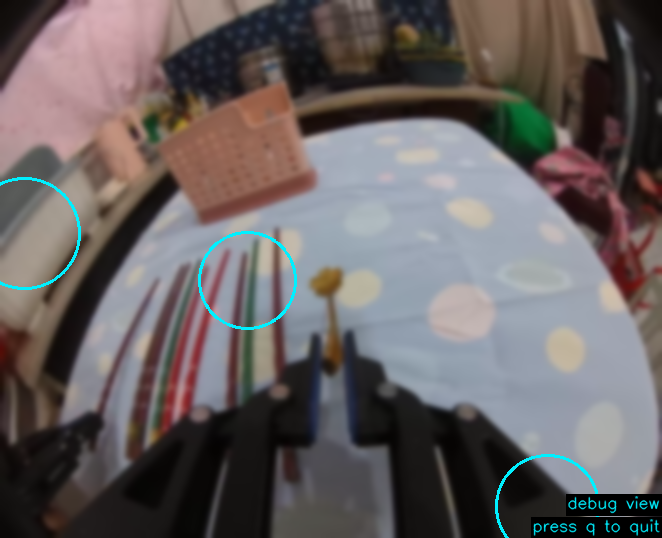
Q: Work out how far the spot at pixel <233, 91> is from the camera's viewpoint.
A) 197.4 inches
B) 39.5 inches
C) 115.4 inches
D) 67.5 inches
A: B
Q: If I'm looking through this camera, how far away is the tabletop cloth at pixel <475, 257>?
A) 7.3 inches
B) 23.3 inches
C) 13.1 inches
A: A
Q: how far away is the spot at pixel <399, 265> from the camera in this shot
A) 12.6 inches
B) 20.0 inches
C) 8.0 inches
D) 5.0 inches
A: C
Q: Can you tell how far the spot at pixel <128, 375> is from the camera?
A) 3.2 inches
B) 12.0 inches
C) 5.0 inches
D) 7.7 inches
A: D
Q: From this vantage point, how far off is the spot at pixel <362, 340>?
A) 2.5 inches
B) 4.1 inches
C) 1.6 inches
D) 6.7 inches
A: D
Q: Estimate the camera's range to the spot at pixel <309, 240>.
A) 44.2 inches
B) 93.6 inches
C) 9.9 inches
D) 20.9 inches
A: C
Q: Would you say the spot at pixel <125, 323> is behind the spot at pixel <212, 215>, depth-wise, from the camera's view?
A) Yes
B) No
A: B
